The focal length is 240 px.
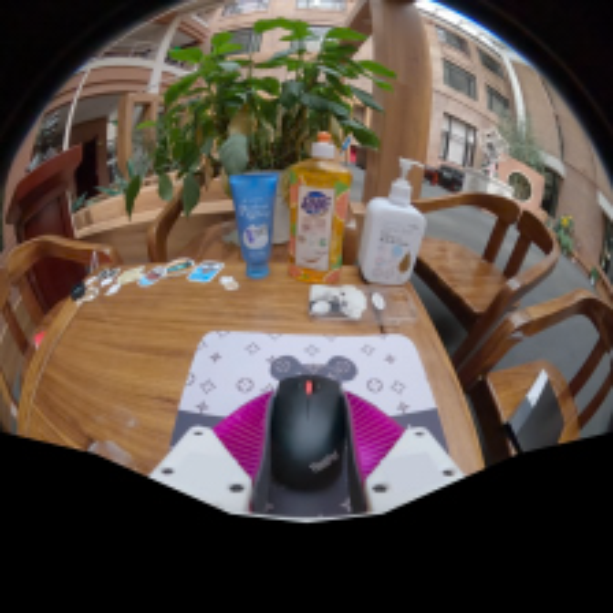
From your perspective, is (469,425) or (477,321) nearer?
(469,425)

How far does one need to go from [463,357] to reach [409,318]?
0.450 metres

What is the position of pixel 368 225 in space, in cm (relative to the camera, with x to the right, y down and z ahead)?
(8.9, -11.7, 33.0)

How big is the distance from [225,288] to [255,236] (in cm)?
9.1

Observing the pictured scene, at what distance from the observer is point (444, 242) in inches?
39.84

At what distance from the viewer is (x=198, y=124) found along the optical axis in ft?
1.721

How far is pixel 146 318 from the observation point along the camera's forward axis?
28.7 cm

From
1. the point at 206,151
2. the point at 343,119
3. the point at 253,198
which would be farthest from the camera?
the point at 206,151

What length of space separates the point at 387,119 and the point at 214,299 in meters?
1.362

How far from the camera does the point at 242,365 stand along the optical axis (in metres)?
0.243

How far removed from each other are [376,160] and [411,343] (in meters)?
1.331

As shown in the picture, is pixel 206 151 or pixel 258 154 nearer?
pixel 206 151

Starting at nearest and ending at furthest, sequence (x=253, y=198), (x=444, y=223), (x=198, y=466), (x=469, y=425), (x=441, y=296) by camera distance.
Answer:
(x=198, y=466)
(x=469, y=425)
(x=253, y=198)
(x=441, y=296)
(x=444, y=223)

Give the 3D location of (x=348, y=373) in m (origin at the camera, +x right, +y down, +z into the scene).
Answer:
(0.044, 0.071, 0.242)

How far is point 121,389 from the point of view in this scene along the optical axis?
0.196 metres

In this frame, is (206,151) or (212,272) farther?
(206,151)

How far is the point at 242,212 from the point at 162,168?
30.10 inches

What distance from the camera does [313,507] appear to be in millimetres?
135

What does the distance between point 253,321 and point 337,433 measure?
20.2 cm

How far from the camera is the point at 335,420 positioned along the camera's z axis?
127 mm

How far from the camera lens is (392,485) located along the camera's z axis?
0.203 feet

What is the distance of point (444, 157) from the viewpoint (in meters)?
5.015

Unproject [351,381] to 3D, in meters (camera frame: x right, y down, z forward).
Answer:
(0.046, 0.078, 0.234)
